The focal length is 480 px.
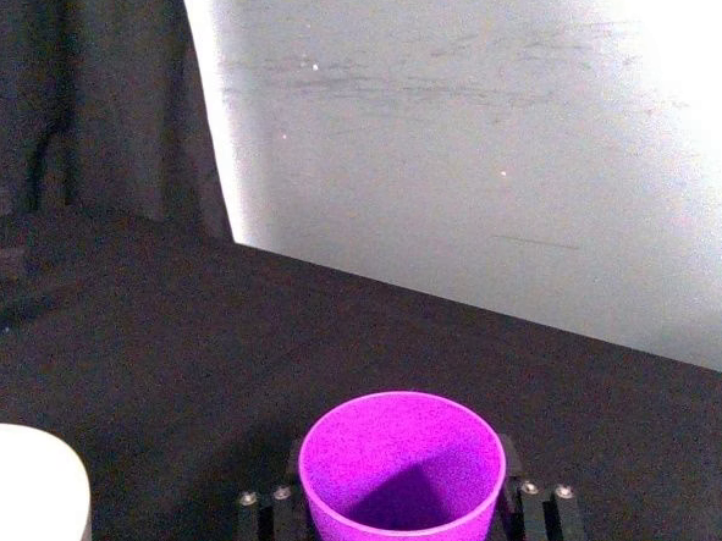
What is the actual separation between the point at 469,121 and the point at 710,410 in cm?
47.2

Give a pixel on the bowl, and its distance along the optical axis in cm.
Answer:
[28,496], 18.0 cm

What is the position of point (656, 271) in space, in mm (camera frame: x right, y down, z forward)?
(365, 1, 584)

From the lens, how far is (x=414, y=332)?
1.212 feet

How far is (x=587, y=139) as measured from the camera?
57.4cm

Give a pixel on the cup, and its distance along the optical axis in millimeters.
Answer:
[402,469], 160 millimeters

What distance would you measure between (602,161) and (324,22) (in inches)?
17.76

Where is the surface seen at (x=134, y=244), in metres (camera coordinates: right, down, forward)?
(-0.271, -0.031, 0.580)

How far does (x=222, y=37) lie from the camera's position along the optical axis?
863 millimetres

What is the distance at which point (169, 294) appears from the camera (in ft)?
1.497

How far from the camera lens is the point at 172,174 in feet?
2.882

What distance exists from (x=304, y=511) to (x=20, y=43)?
2.698 ft

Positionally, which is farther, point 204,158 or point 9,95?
point 204,158

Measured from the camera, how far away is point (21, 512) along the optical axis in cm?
18.2

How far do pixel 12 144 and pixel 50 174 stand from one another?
68mm

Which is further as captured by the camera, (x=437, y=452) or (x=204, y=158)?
(x=204, y=158)

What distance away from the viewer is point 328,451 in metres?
0.152

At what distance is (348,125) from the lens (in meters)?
0.769

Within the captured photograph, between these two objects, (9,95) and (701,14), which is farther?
(9,95)
